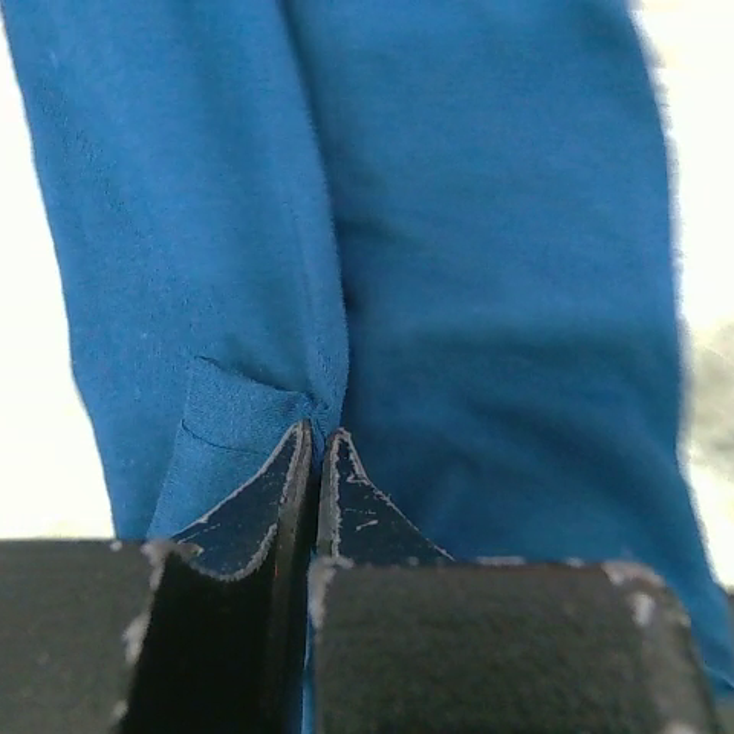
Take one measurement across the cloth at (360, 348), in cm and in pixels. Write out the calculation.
True span: about 19.8 cm
Endpoints: (80, 389), (675, 303)
Span in pixels = sqrt((675 - 80)^2 + (389 - 303)^2) = 601 px
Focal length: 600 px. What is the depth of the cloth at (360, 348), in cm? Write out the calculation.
Depth = focal length * true span / span in pixels = 600 * 19.8 / 601 = 19.8 cm
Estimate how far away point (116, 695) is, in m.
0.031
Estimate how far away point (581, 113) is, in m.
0.195
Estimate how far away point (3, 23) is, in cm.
18.0
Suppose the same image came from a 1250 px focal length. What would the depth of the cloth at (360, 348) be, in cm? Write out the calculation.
Depth = focal length * true span / span in pixels = 1250 * 19.8 / 601 = 41.2 cm
